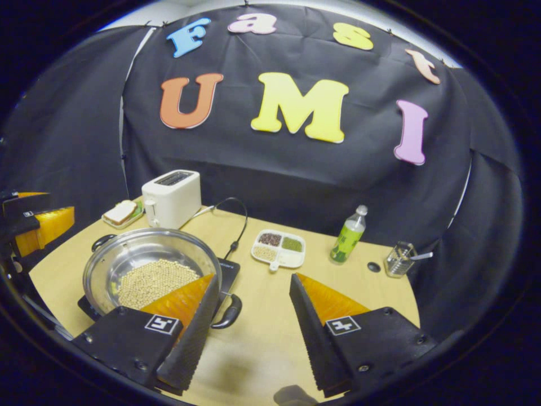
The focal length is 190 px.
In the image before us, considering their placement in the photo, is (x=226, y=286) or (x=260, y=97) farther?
(x=260, y=97)

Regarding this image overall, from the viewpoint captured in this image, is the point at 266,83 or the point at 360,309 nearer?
the point at 360,309

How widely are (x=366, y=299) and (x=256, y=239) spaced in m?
0.402

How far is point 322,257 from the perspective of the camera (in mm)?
549

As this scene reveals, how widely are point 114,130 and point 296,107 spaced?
0.811 m

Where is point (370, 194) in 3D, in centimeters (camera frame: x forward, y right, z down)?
(69.1, 42.9, -4.2)

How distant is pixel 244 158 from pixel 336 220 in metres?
0.490

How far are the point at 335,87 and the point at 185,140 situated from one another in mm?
686

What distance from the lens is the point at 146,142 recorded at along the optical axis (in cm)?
68.1

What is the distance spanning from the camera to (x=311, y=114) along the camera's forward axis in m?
0.616

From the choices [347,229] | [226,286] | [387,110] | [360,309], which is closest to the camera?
[360,309]

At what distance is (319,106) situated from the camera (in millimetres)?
598

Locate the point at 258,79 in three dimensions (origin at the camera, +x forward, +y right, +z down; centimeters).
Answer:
(57.3, -3.4, -57.0)

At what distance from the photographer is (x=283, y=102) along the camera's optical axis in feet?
1.995

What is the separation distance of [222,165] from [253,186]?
0.165 meters

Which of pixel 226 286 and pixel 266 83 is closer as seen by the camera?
pixel 226 286

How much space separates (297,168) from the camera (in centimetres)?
69.9

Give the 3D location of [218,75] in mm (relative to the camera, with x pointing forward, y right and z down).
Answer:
(556, -200, -612)

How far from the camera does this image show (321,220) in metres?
0.768

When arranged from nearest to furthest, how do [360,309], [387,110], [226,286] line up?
[360,309] < [226,286] < [387,110]

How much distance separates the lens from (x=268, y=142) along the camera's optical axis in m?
0.672

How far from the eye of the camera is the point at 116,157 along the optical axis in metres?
0.608
